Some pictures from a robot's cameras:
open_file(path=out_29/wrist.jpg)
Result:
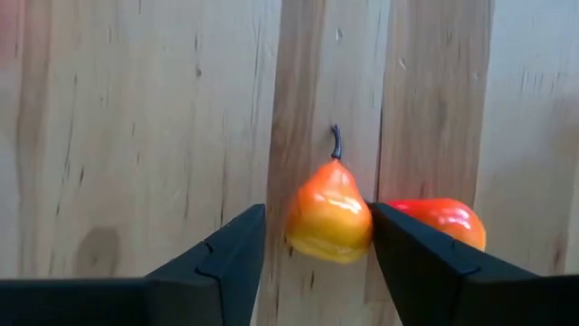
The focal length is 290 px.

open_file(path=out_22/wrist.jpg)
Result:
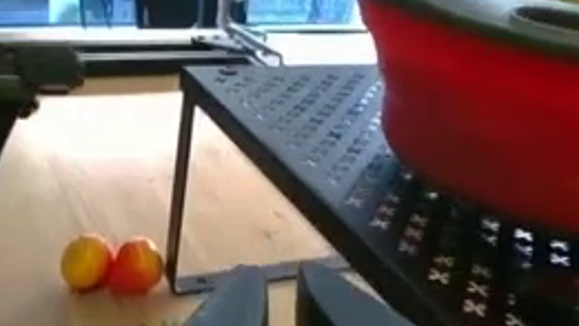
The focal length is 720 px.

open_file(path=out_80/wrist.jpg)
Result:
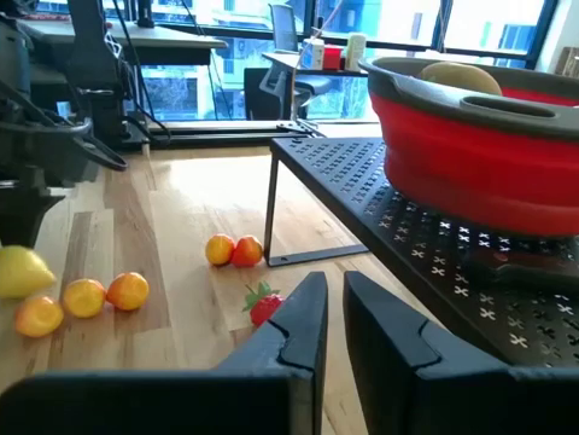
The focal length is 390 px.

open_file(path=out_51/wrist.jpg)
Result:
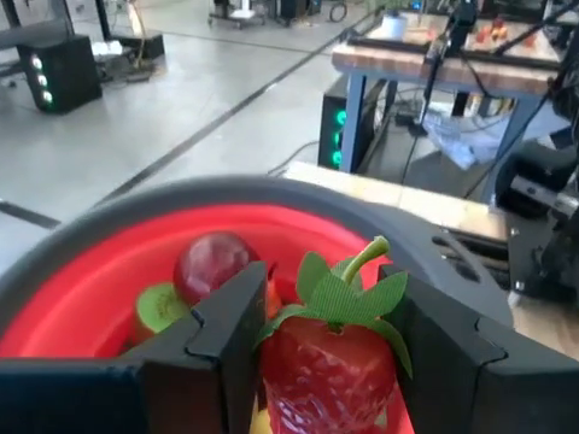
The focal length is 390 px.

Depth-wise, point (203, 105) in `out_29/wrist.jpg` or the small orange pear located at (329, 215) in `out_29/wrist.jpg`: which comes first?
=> The small orange pear located at (329, 215) in `out_29/wrist.jpg`.
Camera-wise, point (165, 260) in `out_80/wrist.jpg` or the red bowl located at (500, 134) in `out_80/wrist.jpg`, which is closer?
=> The red bowl located at (500, 134) in `out_80/wrist.jpg`.
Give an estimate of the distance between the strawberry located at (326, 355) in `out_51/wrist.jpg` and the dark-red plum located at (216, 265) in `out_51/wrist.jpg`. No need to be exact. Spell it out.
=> Five inches.
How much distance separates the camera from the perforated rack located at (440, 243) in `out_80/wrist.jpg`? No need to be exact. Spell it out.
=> Eight inches.
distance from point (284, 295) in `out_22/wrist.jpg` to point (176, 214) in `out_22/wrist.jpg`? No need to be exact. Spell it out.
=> Three inches.
